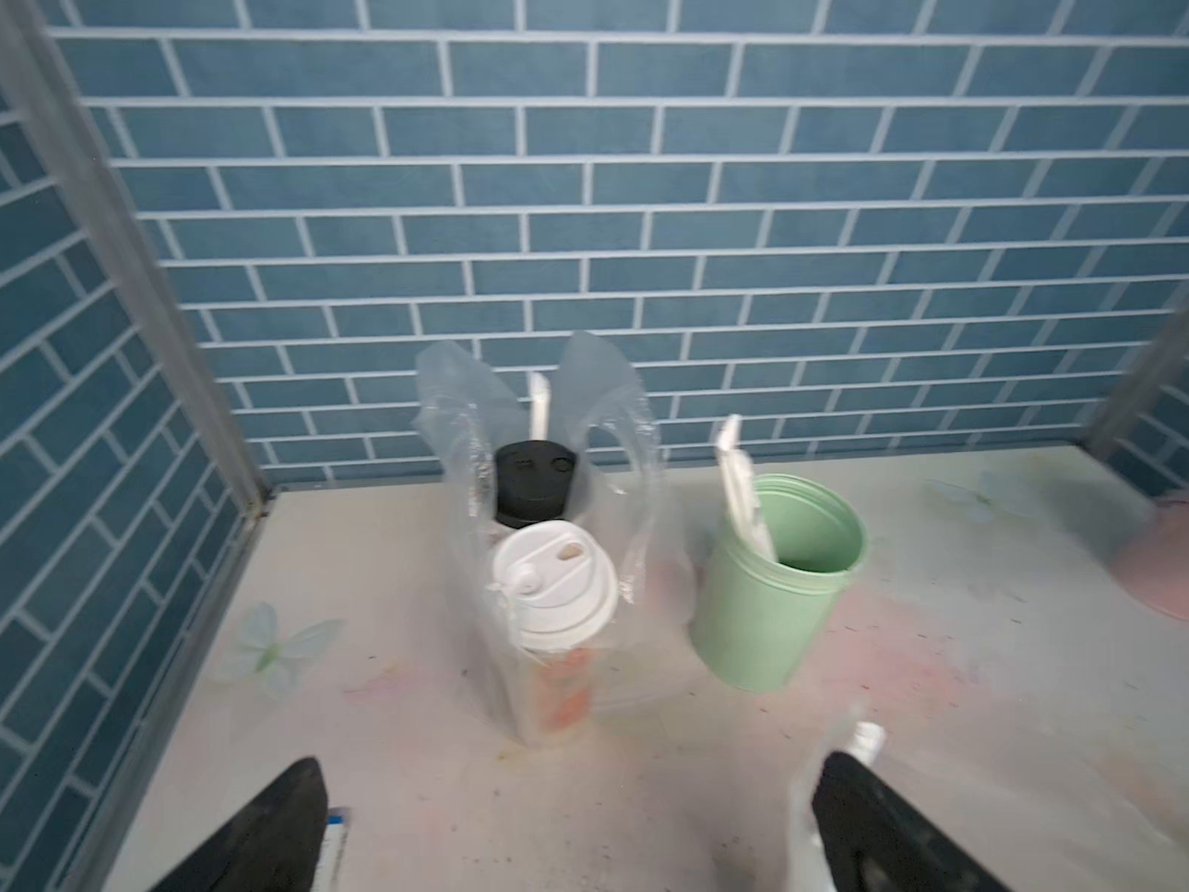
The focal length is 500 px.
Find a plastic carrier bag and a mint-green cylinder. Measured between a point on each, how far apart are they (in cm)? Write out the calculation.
Plastic carrier bag: at (654, 661), depth ~ 47.1 cm
Mint-green cylinder: at (762, 605), depth ~ 39.1 cm
Gap in the image plane ~ 9.9 cm
Depth gap = 47.1 - 39.1 = 8.0 cm
Total distance = sqrt(gap in the image plane**2 + depth gap**2) = sqrt(9.9**2 + 8.0**2) = 12.7 cm
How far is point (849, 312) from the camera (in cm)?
60.0
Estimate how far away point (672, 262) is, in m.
0.540
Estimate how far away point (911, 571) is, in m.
0.551
